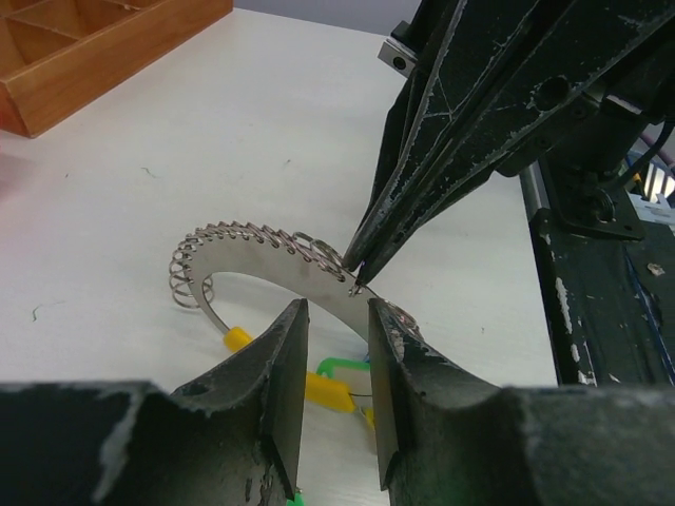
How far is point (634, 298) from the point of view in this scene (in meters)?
0.29

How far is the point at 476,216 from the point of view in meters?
0.33

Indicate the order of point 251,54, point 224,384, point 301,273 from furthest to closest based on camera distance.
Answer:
point 251,54 → point 301,273 → point 224,384

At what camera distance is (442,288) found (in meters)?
0.28

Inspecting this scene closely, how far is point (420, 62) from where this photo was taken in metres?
0.15

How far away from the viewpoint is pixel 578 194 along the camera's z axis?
1.147ft

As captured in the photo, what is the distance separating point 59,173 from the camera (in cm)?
30.9

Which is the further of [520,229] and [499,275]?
[520,229]

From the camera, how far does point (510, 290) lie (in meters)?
0.29

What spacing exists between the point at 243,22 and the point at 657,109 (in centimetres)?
47.6

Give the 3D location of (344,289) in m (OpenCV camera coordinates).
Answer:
(0.000, 0.014, 0.155)

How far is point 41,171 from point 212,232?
225mm

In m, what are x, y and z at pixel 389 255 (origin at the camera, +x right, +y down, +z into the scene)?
(0.015, 0.001, 0.136)

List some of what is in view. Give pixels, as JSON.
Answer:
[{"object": "keyring", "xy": [264, 259]}]

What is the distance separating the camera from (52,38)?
0.36 metres

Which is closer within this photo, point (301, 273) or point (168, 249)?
point (301, 273)

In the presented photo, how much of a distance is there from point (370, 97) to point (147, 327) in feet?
1.07

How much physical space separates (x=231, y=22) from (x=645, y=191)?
0.52 metres
